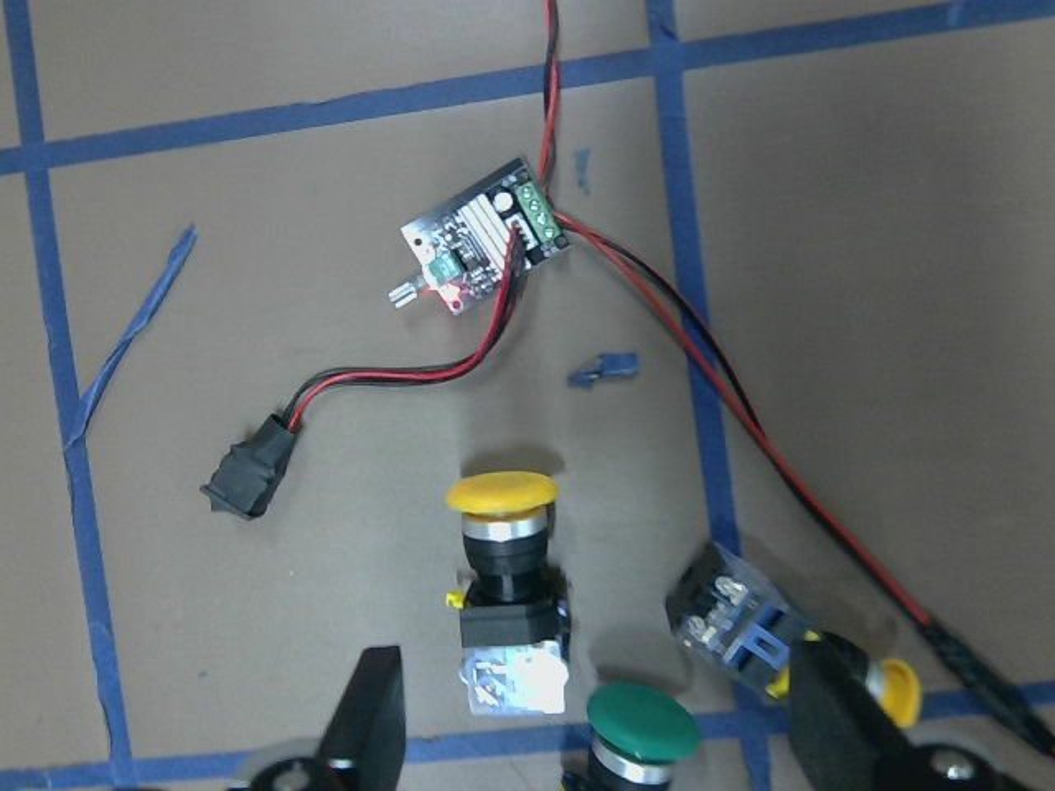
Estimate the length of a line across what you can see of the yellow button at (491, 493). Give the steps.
Physical size ≈ 3.6 cm
Opposite edges: (449, 493), (556, 493)
Apparent size = 556 - 449 = 107 px
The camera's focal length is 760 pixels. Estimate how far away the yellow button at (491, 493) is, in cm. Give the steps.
Distance from the camera = focal length × physical size / apparent size = 760 × 3.6 / 107 = 25.6 cm
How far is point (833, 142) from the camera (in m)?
0.267
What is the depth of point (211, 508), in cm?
29.0
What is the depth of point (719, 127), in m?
0.269
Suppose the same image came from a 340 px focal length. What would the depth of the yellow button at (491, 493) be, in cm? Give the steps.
Distance from the camera = focal length × physical size / apparent size = 340 × 3.6 / 107 = 11.4 cm
